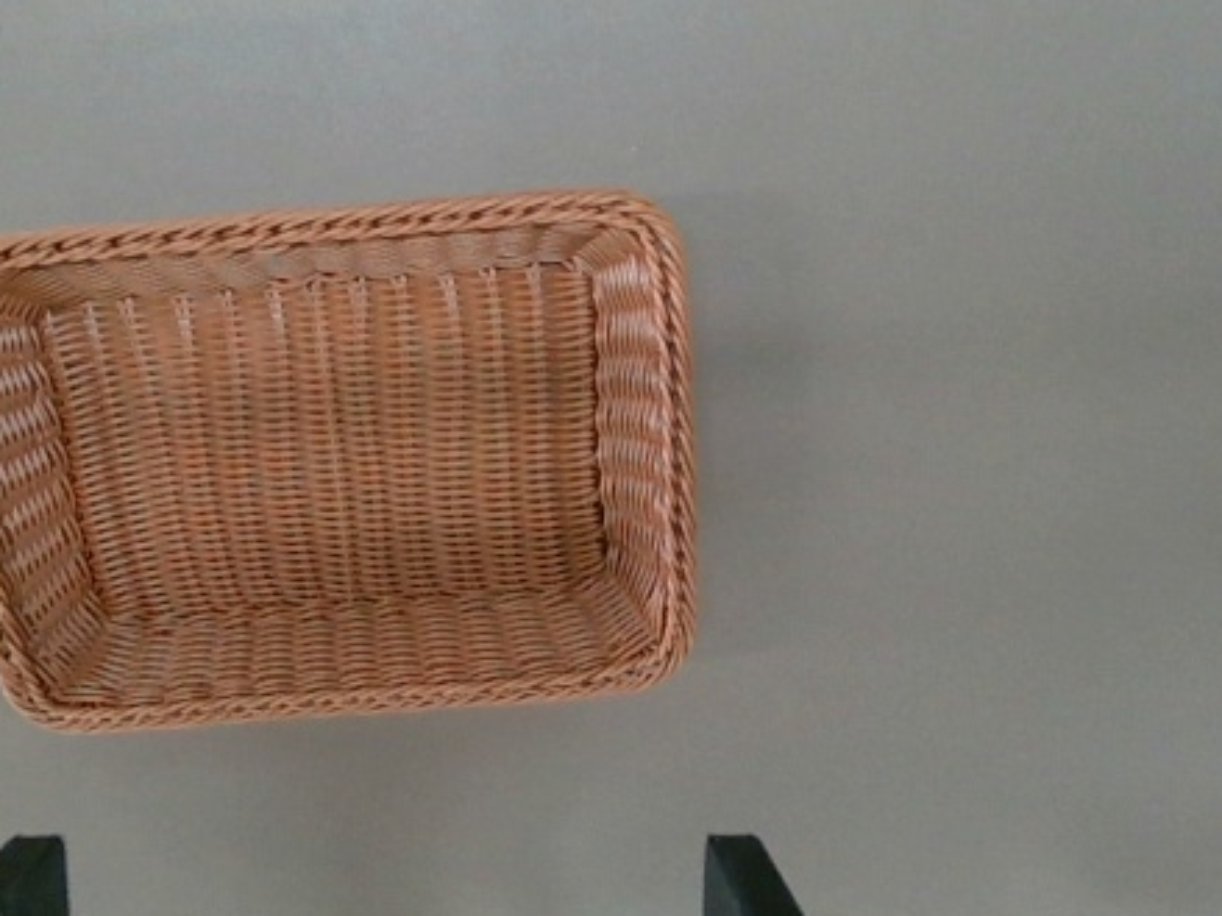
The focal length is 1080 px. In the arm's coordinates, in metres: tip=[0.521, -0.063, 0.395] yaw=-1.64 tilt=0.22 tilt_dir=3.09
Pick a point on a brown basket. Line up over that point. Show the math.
Brown basket: pixel (296, 232)
Going straight down, the gripper lands at: (430, 336)
Offset right in the image: about -0.055 m
Offset up in the image: about 0.058 m
Image right, in the arm's axes = (cos(yaw), sin(yaw)) = (cos(-1.64), sin(-1.64)) = (-0.069, -0.998)
Image up, in the arm's axes = (-sin(yaw), cos(yaw)) = (0.998, -0.069)
Move = offset right * image right + offset up * image up = -0.055 * (-0.069, -0.998) + 0.058 * (0.998, -0.069) = (0.062, 0.051) m
New position = tip + move = (0.521, -0.063) + (0.062, 0.051) = (0.583, -0.012) m
Length of the move = sqrt(0.062^2 + 0.051^2) = 0.080 m
Lined up already (within 0.02 m)? 0.080 >= 0.02, so no
